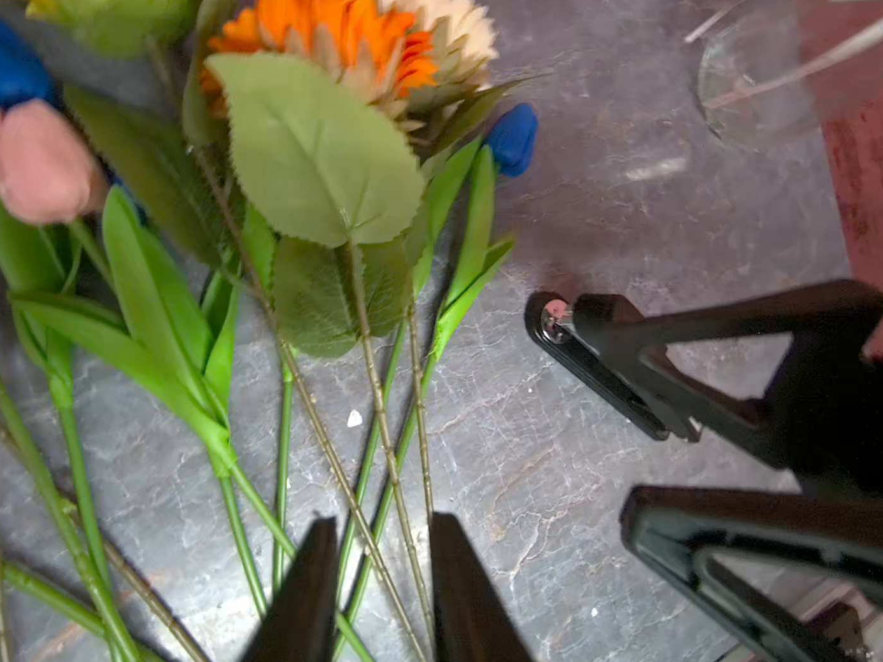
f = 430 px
How far is it from the fingertips to the stem @ (353, 251)?
=> roughly 12 cm
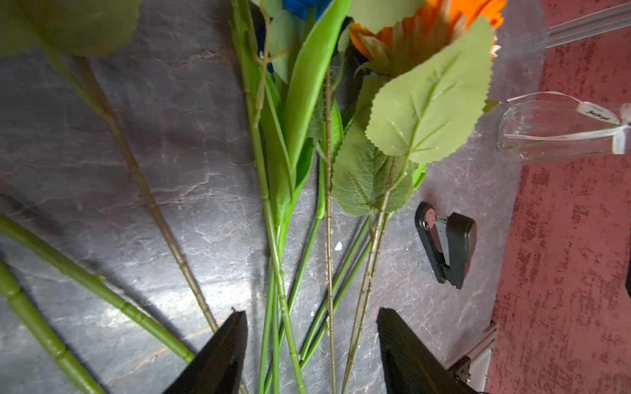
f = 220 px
How far is it from the fingertips to the stem @ (69, 368)?
=> roughly 13 cm
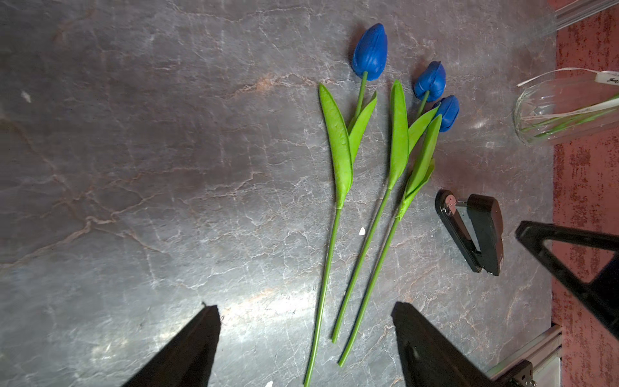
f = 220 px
How far is it from the fingertips to the blue tulip @ (370, 51)?
=> roughly 22 cm
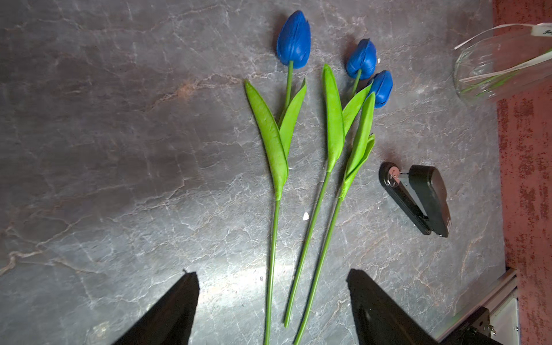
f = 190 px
How far is it from the fingertips to the blue tulip @ (294, 38)?
=> roughly 19 cm
